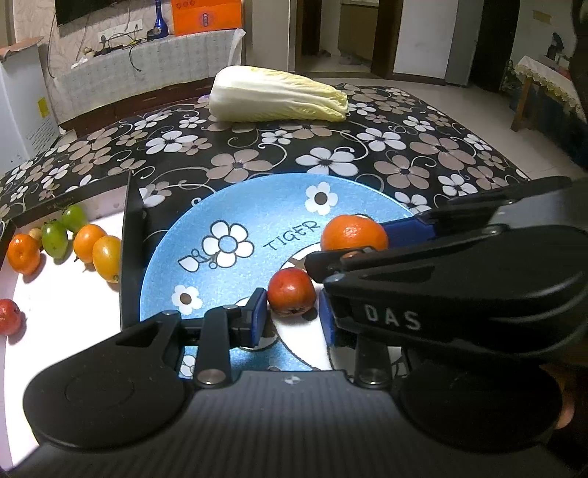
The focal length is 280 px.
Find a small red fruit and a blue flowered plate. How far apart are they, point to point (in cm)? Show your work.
Small red fruit: pixel (290, 289), depth ~ 14.3 cm
Blue flowered plate: pixel (260, 226), depth ~ 22.1 cm
Difference across the image ~ 4.3 cm
Depth difference = 22.1 - 14.3 = 7.8 cm
Total distance = sqrt(difference across the image**2 + depth difference**2) = sqrt(4.3**2 + 7.8**2) = 8.9 cm
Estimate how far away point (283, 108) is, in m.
0.36
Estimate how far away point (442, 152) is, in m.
0.35
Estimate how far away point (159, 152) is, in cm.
32.1
